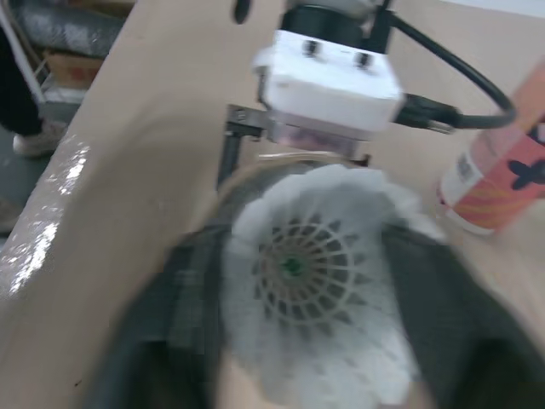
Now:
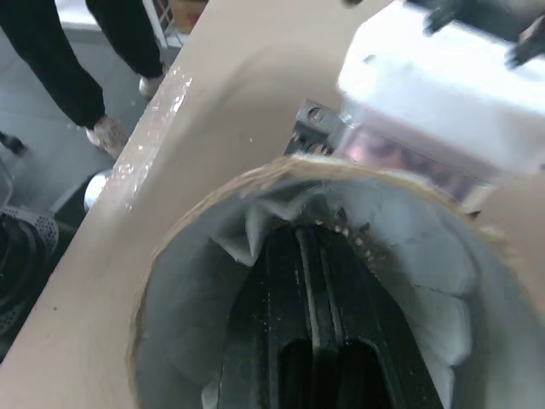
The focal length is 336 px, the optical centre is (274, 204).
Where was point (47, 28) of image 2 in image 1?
out of view
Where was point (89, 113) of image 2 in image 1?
out of view
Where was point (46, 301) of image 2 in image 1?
out of view
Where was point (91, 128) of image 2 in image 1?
out of view
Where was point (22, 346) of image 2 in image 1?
out of view
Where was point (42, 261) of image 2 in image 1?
out of view
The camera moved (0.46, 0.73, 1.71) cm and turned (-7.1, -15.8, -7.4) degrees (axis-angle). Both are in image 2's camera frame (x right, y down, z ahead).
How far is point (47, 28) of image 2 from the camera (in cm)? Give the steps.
In image 1: out of view, so can't triangulate
Estimated depth ≈ 82.8 cm
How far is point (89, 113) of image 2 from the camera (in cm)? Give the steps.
In image 1: out of view, so can't triangulate
Estimated depth ≈ 100.6 cm
